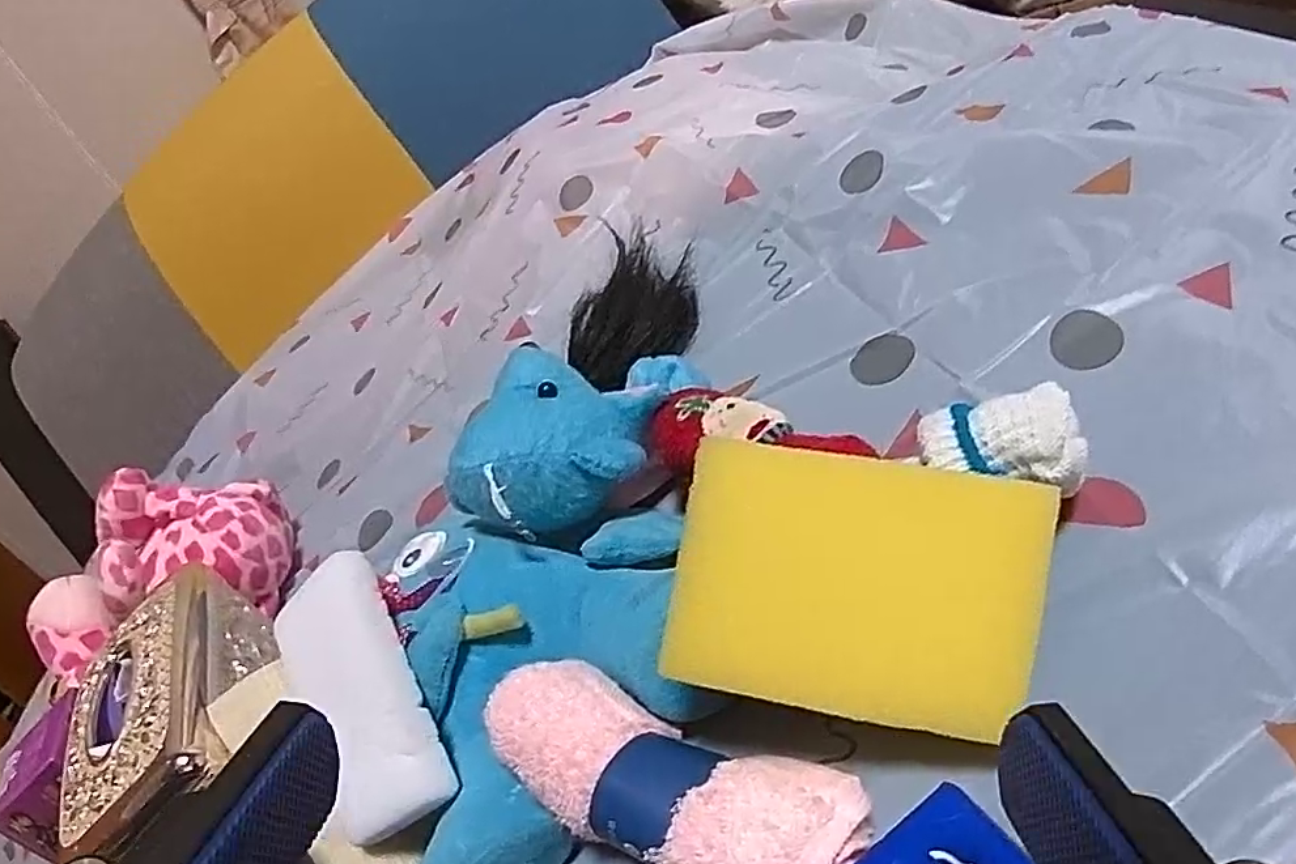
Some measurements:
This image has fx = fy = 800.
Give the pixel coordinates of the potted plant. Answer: potted plant not visible
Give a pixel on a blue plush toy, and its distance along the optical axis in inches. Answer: column 542, row 564, 11.4 inches
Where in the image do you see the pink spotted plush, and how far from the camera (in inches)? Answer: column 188, row 537, 17.2 inches
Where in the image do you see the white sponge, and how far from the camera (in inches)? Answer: column 365, row 714, 9.9 inches
